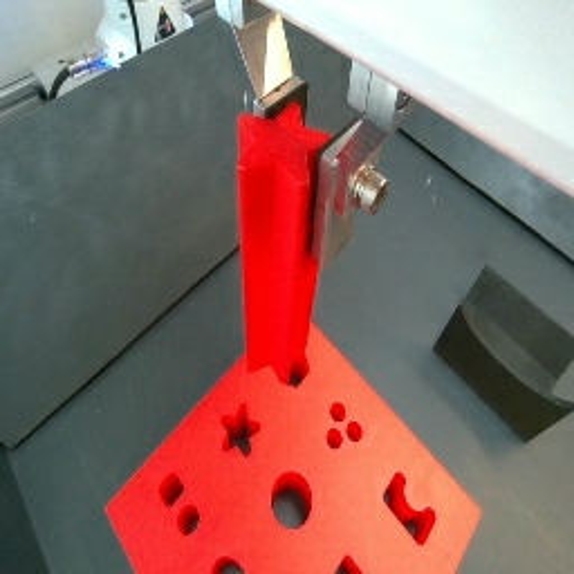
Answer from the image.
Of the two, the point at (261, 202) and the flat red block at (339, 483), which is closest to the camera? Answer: The point at (261, 202) is nearer the lens.
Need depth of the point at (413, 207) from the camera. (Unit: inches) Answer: Approximately 20.8 inches.
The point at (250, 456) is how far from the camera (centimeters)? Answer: Approximately 31.7 centimeters.
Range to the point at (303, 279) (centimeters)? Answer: Somewhere near 14.6 centimeters.
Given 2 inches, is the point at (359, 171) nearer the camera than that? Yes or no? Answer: no
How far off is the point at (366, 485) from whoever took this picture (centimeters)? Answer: The camera is 30.7 centimeters from the point at (366, 485).
